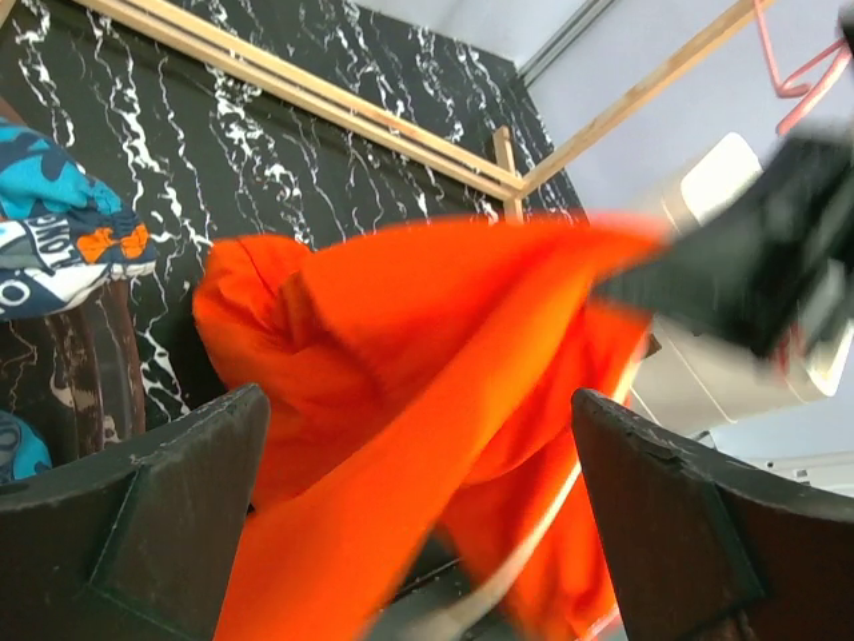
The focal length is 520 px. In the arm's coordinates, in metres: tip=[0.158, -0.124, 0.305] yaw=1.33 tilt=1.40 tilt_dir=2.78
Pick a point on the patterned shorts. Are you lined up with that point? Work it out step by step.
Patterned shorts: at (54, 227)
Going straight down, the gripper lands at: (181, 518)
Error right in the picture ~ -0.115 m
Error up in the picture ~ 0.105 m
Picture right, in the arm's axes = (cos(yaw), sin(yaw)) = (cos(1.33), sin(1.33)) = (0.238, 0.971)
Picture up, in the arm's axes = (-sin(yaw), cos(yaw)) = (-0.971, 0.238)
Move = error right * picture right + error up * picture up = -0.115 * (0.238, 0.971) + 0.105 * (-0.971, 0.238) = (-0.129, -0.087) m
Target = tip + move = (0.158, -0.124) + (-0.129, -0.087) = (0.029, -0.211) m
Length of the move = sqrt((-0.129)**2 + (-0.087)**2) = 0.156 m
Lined up (within 0.02 m)? 0.156 >= 0.02, so no
